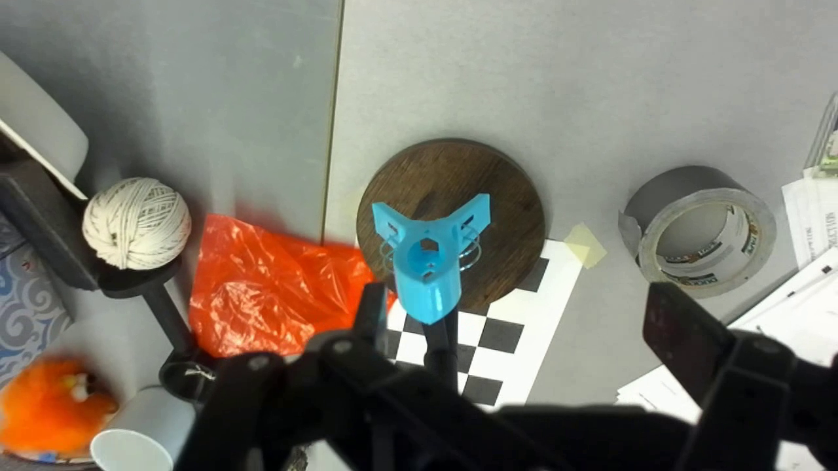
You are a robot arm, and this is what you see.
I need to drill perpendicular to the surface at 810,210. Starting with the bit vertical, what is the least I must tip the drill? 1 deg
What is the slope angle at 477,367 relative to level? 0 deg
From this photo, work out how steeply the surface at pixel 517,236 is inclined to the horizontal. 3 deg
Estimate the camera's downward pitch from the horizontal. 62 deg
